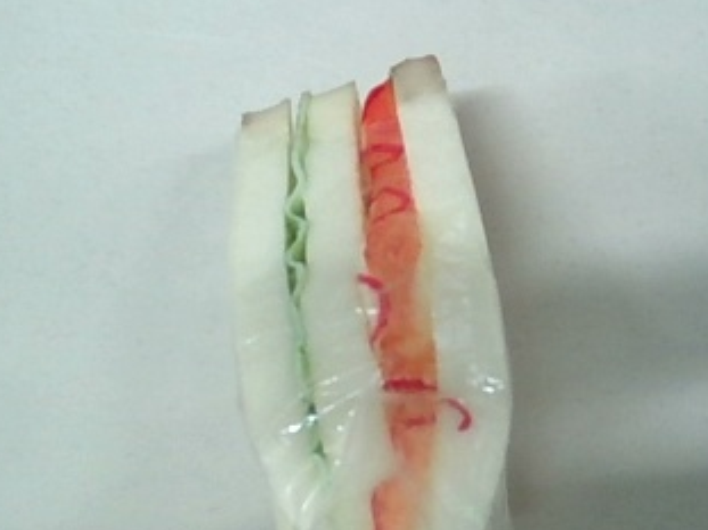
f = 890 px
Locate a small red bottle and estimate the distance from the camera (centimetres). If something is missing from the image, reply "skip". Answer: skip
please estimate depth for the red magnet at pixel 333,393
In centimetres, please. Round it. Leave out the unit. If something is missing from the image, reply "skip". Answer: skip
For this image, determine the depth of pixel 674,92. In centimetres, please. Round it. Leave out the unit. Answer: 22
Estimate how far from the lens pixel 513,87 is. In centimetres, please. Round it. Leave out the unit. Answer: 22
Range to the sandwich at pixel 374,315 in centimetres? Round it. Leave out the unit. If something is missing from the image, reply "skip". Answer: 16
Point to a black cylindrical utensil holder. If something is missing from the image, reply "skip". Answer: skip
